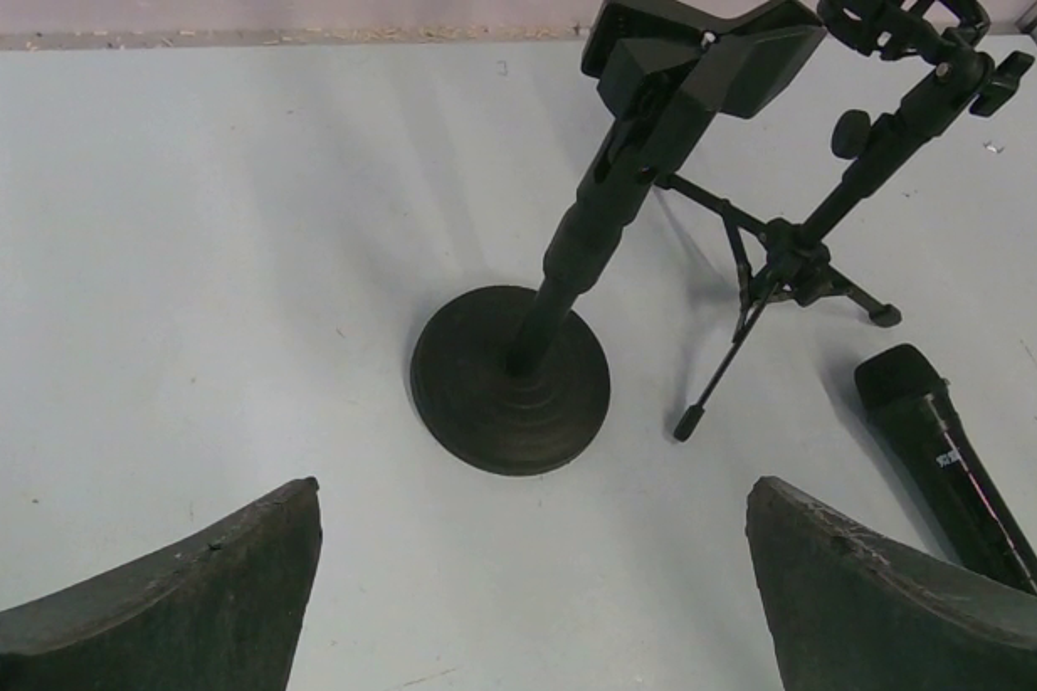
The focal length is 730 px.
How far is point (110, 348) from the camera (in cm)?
35.2
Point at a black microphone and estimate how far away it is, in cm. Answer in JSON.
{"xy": [915, 419], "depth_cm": 42.1}
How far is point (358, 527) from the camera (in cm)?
34.9
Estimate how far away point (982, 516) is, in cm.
40.7
